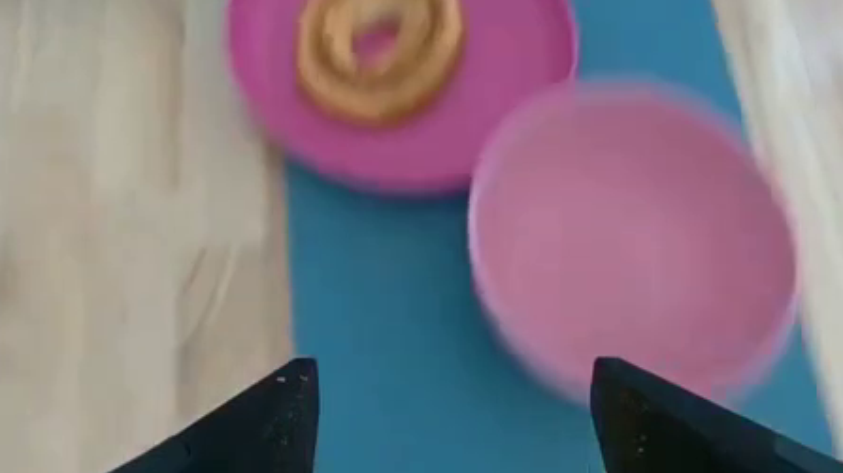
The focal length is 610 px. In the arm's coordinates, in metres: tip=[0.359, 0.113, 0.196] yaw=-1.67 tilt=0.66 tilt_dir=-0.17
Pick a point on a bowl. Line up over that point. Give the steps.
Bowl: pixel (636, 244)
Where the gripper would land: (404, 434)
Offset right in the image ≈ 0.120 m
Offset up in the image ≈ 0.096 m
Image right, in the arm's axes = (cos(yaw), sin(yaw)) = (cos(-1.67), sin(-1.67)) = (-0.099, -0.995)
Image up, in the arm's axes = (-sin(yaw), cos(yaw)) = (0.995, -0.099)
Move = offset right · image right + offset up · image up = 0.120 · (-0.099, -0.995) + 0.096 · (0.995, -0.099) = (0.084, -0.129) m
New position = tip + move = (0.359, 0.113) + (0.084, -0.129) = (0.443, -0.016) m
Distance to move = √(0.084² + (-0.129)²) = 0.154 m
Lined up before moving (within 0.02 m)? 0.154 ≥ 0.02, so no
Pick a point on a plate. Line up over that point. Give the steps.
Plate: pixel (504, 46)
Where the gripper would land: (404, 434)
Offset right in the image ≈ 0.057 m
Offset up in the image ≈ 0.218 m
Image right, in the arm's axes = (cos(yaw), sin(yaw)) = (cos(-1.67), sin(-1.67)) = (-0.099, -0.995)
Image up, in the arm's axes = (-sin(yaw), cos(yaw)) = (0.995, -0.099)
Move = offset right · image right + offset up · image up = 0.057 · (-0.099, -0.995) + 0.218 · (0.995, -0.099) = (0.211, -0.078) m
New position = tip + move = (0.359, 0.113) + (0.211, -0.078) = (0.570, 0.035) m
Distance to move = √(0.211² + (-0.078)²) = 0.225 m
Lined up before moving (within 0.02 m)? 0.225 ≥ 0.02, so no
